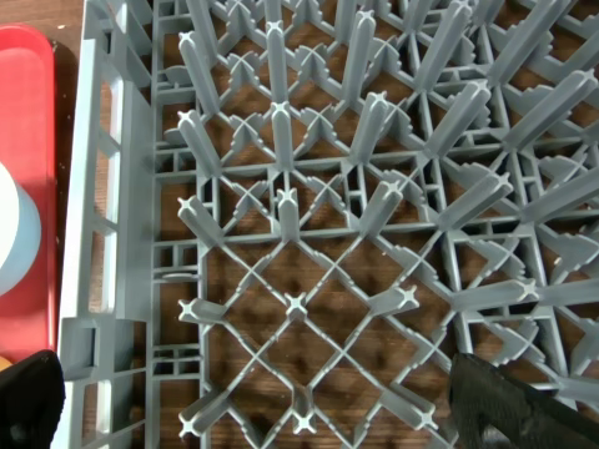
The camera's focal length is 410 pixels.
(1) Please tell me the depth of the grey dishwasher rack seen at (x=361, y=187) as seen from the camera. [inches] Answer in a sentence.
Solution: The grey dishwasher rack seen at (x=361, y=187) has a depth from the camera of 11.3 in.
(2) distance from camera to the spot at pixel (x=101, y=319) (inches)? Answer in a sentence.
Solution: The camera is separated from the spot at pixel (x=101, y=319) by 8.1 in.
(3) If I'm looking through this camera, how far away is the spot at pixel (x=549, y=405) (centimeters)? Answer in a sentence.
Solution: The spot at pixel (x=549, y=405) lies at roughly 7.2 cm from the camera.
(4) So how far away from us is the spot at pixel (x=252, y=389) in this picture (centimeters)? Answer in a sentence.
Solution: The spot at pixel (x=252, y=389) sits 25.9 cm from the camera.
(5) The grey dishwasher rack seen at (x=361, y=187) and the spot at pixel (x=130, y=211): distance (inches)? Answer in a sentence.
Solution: distance from the grey dishwasher rack seen at (x=361, y=187) to the spot at pixel (x=130, y=211) is roughly 6.2 in
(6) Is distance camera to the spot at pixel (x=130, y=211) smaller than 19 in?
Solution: yes
